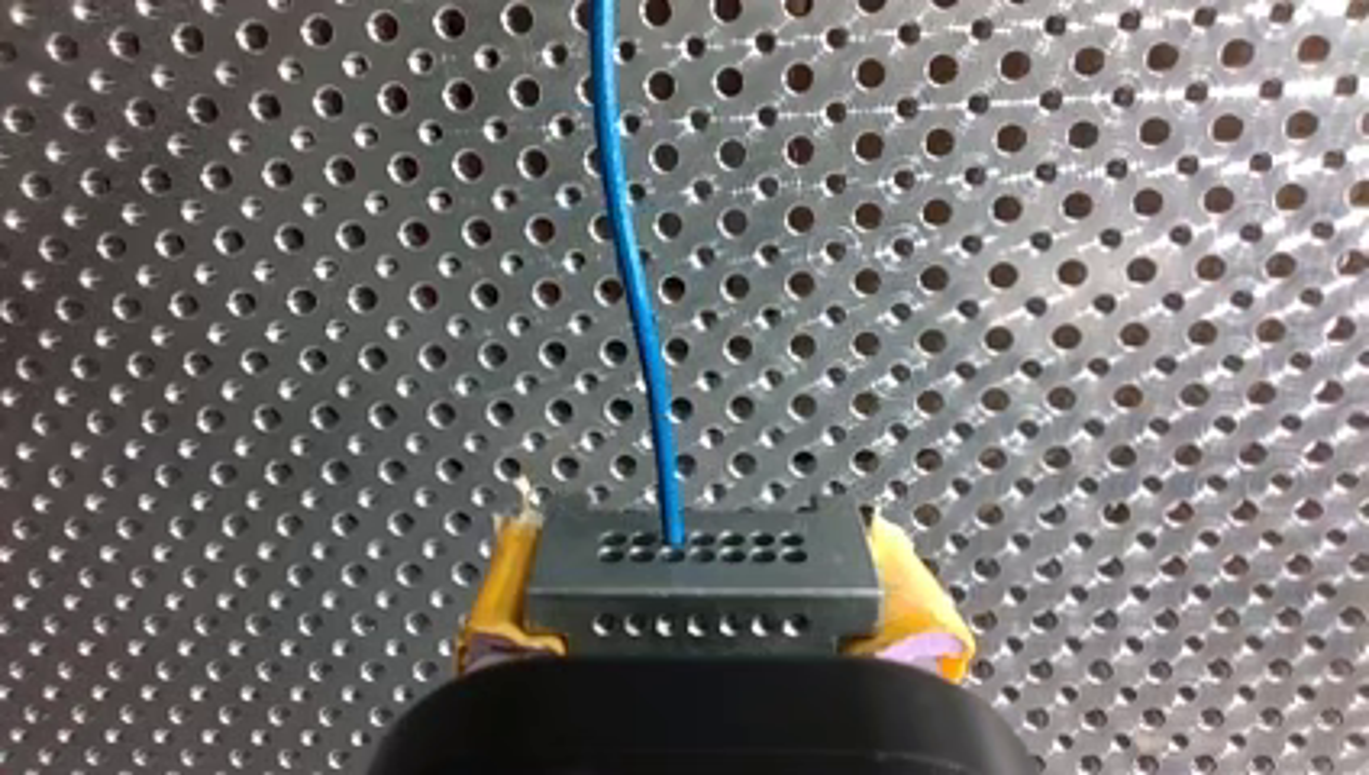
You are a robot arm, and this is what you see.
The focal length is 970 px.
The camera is 29.8 cm above the table.
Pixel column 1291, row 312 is 0.0 cm above the table.
